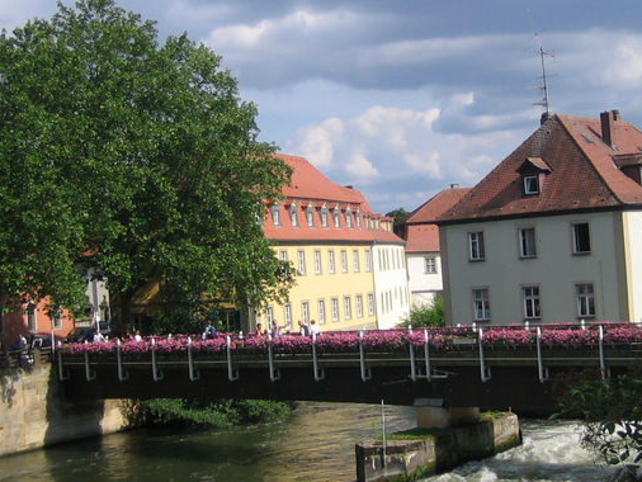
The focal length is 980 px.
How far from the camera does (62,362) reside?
36057 millimetres

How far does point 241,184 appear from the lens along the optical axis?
3724cm

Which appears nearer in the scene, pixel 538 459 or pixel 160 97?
pixel 538 459

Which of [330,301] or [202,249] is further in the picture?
[330,301]

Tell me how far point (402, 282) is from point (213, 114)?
37.7 meters

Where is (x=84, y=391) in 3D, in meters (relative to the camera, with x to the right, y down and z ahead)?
(-8.54, 5.43, 36.03)

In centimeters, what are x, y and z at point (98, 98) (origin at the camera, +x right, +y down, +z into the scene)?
(-768, -494, 3436)

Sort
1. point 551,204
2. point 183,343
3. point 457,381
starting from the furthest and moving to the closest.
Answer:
point 551,204, point 183,343, point 457,381

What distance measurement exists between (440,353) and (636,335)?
5270 mm

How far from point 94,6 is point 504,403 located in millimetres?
23529

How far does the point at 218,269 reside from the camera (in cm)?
3494

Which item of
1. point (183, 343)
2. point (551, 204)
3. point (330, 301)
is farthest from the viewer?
point (330, 301)

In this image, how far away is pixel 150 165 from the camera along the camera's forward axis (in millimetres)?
35871

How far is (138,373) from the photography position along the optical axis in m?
34.1

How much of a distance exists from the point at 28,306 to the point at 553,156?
2208 centimetres

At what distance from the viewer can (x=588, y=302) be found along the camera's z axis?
39.0 meters

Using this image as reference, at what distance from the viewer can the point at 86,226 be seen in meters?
33.1

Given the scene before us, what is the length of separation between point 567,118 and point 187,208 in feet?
58.2

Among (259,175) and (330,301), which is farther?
(330,301)

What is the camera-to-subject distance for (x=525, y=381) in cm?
2422

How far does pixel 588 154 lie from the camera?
133 feet

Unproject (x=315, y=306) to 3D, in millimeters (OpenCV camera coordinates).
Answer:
(-318, 3785, 57157)

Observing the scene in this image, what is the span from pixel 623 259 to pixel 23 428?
75.9 ft
